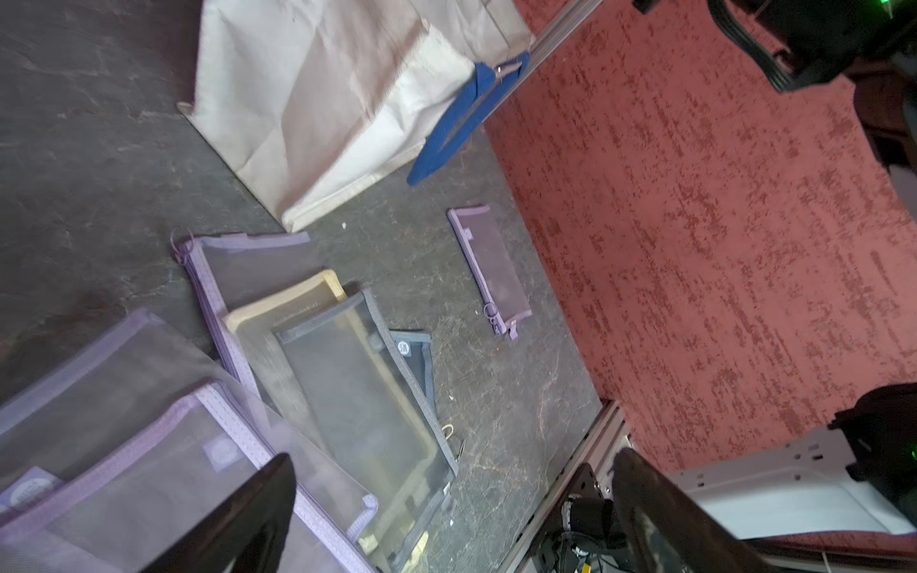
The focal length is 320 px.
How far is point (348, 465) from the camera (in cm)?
30.4
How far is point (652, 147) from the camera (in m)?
0.610
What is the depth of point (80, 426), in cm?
19.3
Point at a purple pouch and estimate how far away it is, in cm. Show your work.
Location: (473, 221)
Edges: (469, 207), (517, 336)
Span in pixels = sqrt((517 - 469)^2 + (336 - 207)^2) = 138 px
Physical span ≈ 23.1 cm
Depth = focal length * physical span / span in pixels = 320 * 23.1 / 138 = 53.6 cm
